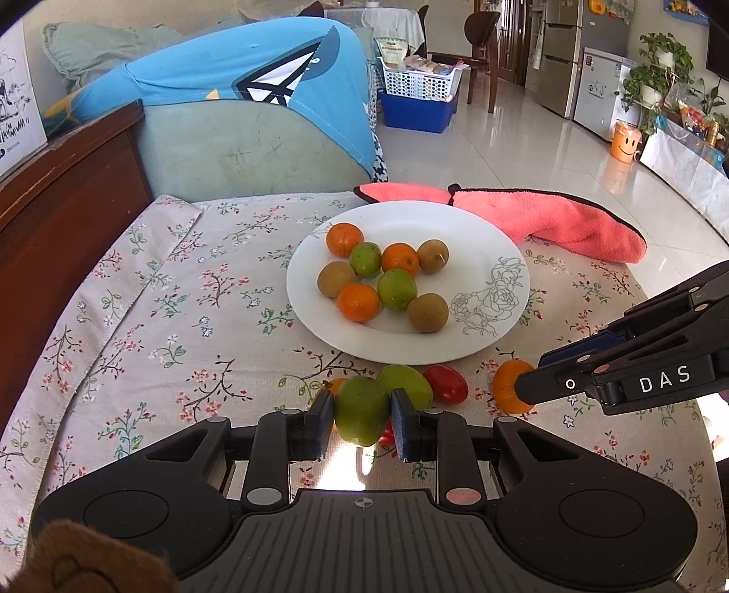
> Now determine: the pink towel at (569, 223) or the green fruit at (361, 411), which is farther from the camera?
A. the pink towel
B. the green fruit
A.
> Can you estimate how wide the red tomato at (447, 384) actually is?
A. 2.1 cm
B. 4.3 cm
A.
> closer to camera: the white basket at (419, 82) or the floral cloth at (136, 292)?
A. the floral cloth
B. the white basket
A.
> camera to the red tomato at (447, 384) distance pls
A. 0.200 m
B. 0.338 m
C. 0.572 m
A.
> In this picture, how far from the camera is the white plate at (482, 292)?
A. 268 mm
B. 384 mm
A.
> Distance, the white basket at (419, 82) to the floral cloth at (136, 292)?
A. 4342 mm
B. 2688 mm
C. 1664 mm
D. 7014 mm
C.
